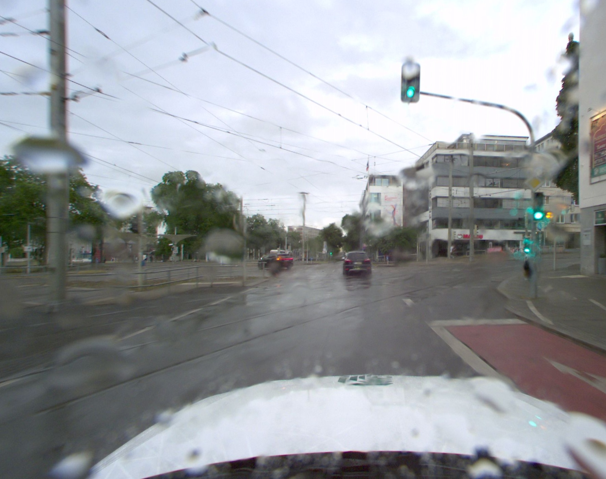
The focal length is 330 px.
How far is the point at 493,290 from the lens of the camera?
11490 mm

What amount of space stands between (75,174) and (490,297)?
184 ft

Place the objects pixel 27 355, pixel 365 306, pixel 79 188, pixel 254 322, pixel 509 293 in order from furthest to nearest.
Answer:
1. pixel 79 188
2. pixel 509 293
3. pixel 365 306
4. pixel 254 322
5. pixel 27 355

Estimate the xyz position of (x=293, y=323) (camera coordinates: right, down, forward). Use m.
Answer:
(-0.14, 1.79, 7.23)

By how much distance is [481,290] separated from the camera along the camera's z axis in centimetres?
1132

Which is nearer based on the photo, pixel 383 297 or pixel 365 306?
pixel 365 306

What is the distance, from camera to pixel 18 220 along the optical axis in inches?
1670

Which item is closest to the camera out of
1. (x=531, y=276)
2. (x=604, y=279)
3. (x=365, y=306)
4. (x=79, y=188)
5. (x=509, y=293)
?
(x=365, y=306)

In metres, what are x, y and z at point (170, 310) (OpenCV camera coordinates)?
(-3.46, 1.92, 9.70)

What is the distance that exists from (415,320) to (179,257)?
265 ft

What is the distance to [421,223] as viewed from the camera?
5410cm

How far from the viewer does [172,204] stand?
84.5 meters

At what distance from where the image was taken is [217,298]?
430 inches

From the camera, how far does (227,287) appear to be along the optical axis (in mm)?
15075

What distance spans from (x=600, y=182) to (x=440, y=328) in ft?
41.6

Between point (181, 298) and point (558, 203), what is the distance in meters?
53.8

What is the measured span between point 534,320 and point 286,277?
15.2 meters

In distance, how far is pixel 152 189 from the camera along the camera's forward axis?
282ft

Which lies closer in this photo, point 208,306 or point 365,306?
point 365,306

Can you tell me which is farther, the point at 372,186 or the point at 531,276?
the point at 372,186

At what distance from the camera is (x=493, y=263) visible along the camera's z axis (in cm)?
2370

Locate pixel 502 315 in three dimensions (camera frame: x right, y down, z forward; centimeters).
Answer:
(467, 175, 697)

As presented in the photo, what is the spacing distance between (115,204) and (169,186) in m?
33.1
